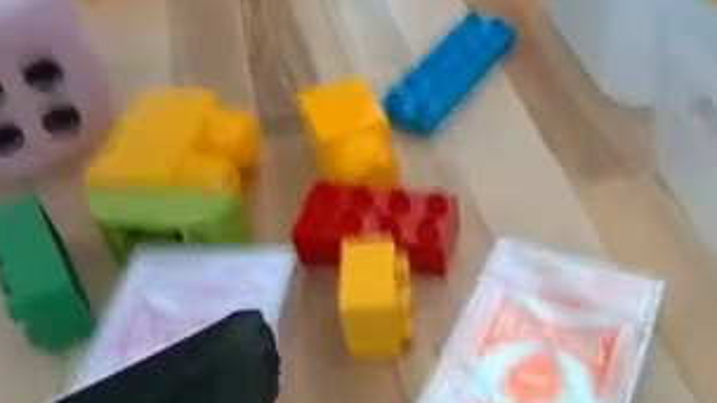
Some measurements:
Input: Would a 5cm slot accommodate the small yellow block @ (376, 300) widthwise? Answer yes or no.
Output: yes
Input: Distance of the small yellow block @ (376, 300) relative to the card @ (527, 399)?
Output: approximately 6.2cm
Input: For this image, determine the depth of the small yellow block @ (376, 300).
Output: approximately 26.9cm
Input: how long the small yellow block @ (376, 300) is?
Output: approximately 4.4cm
